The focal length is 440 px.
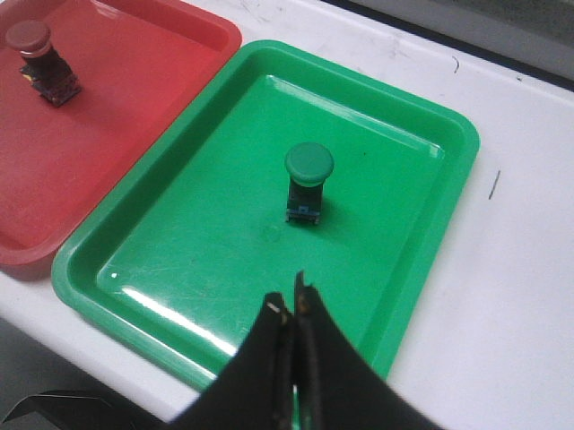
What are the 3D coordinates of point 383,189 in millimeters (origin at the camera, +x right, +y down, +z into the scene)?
(94, -14, 418)

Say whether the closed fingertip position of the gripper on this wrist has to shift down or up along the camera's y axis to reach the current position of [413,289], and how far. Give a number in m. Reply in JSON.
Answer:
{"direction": "down", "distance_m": 0.034}

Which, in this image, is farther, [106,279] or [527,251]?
[527,251]

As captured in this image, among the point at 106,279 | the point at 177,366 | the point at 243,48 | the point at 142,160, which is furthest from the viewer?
the point at 243,48

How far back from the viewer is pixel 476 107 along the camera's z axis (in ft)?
1.572

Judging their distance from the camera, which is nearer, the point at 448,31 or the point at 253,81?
the point at 253,81

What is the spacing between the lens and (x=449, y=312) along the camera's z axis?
1.187ft

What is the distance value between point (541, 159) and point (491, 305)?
17.6cm

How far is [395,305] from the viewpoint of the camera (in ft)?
1.095

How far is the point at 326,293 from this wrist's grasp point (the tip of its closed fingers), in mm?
254

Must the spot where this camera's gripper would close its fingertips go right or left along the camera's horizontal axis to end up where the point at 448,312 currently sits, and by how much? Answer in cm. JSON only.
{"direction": "right", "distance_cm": 13.1}

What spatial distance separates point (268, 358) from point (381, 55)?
1.623 ft

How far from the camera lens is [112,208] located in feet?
1.195

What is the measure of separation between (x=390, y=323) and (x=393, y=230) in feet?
0.320

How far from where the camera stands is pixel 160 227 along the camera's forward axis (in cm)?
38.7

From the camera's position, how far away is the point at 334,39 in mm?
526

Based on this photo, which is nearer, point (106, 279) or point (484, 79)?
point (106, 279)

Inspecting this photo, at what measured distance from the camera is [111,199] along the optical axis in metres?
0.368

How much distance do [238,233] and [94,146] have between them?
16.8 cm

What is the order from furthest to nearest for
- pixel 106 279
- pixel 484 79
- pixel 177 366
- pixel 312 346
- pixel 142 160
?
pixel 484 79
pixel 142 160
pixel 106 279
pixel 177 366
pixel 312 346

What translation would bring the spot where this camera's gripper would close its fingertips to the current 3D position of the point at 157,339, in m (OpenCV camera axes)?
(-0.094, 0.064, 0.201)

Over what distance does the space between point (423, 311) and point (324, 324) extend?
29.6 cm

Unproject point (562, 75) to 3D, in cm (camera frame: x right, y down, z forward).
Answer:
(31.3, -14.5, 50.0)

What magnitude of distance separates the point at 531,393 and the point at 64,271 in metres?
0.362

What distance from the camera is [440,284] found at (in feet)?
1.225

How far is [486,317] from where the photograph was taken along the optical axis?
1.186ft

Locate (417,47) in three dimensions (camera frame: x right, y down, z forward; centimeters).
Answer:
(15.7, -18.6, 52.5)
